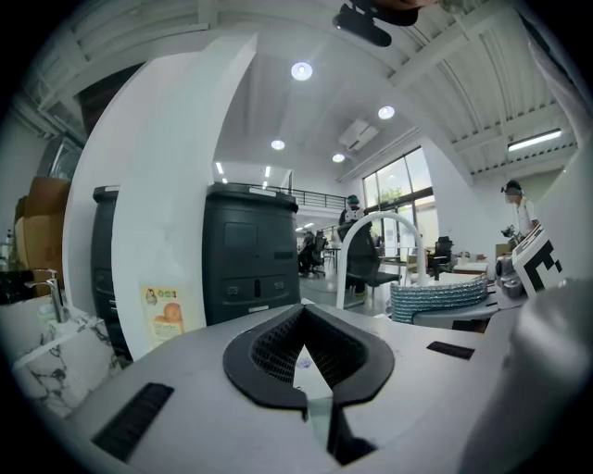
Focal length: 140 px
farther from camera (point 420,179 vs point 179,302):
point 420,179
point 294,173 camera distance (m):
5.63
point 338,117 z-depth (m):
3.63
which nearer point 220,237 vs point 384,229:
point 220,237
